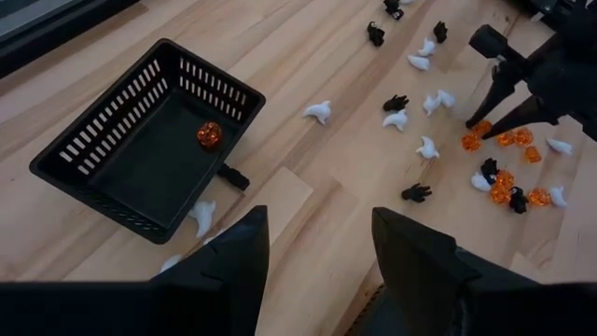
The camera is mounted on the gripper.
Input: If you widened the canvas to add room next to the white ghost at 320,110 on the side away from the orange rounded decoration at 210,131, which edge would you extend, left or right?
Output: Right
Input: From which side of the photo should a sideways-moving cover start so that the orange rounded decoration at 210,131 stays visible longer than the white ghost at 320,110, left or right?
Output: Right
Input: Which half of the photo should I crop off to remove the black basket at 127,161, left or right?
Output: Left
